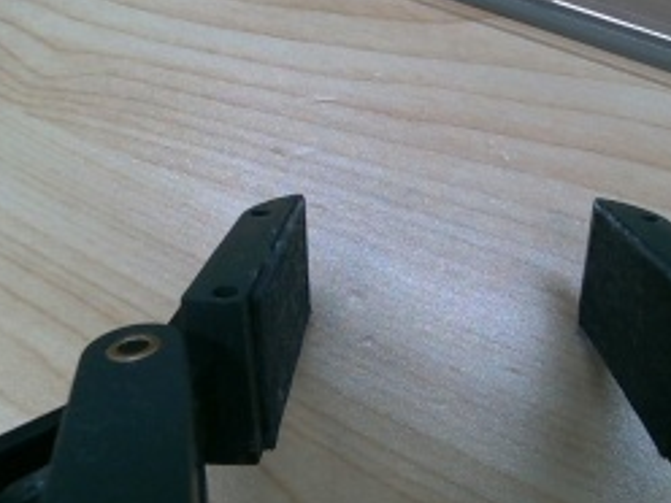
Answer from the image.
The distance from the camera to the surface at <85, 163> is 0.130 m.
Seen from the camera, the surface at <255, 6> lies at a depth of 0.148 m.
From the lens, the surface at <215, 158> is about 0.127 m away.
